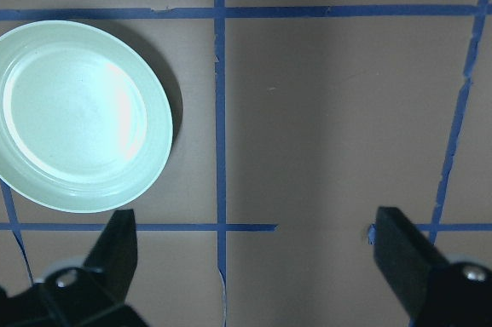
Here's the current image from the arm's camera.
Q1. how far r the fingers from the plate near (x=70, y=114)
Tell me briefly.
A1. Around 296 mm, I'd say.

